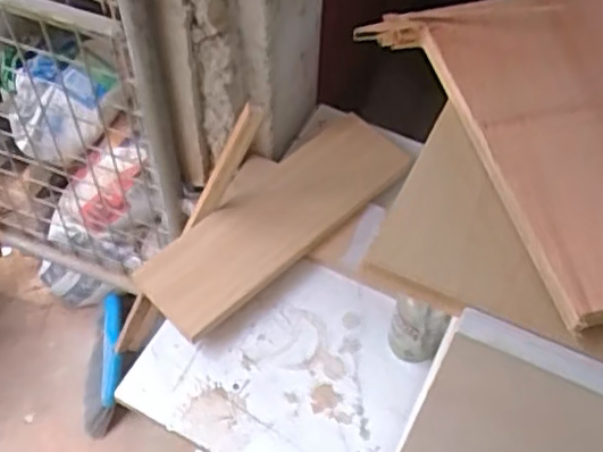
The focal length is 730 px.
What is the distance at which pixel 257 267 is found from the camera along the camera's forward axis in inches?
35.83

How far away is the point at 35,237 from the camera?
1.44 metres

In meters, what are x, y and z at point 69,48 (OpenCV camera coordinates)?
(-0.378, -0.290, 1.180)

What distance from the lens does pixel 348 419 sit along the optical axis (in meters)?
0.85

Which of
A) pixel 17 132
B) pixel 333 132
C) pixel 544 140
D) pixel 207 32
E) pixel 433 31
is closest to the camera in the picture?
pixel 544 140

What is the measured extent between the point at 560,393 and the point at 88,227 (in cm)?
112.2

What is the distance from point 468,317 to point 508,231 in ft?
0.20

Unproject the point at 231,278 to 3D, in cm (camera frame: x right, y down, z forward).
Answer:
(-8.7, 6.5, 90.0)

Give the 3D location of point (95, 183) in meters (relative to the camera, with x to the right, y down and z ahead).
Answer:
(-0.357, -0.074, 1.257)

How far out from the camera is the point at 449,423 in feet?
1.69

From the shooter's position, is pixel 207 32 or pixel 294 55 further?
pixel 294 55

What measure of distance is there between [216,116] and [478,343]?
599 millimetres

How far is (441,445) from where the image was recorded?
54.9cm

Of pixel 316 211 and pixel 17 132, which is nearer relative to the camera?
pixel 316 211

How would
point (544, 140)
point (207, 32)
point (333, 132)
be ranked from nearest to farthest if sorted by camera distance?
point (544, 140) < point (207, 32) < point (333, 132)

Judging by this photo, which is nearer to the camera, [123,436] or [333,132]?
[333,132]

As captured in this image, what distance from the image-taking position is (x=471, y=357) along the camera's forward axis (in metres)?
0.45

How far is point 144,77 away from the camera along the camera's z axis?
0.89m

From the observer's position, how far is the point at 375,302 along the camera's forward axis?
921 mm

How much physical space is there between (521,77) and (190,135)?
561mm

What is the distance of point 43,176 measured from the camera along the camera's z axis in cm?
137.2

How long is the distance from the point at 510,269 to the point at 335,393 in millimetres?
459

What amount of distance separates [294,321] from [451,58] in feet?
1.48
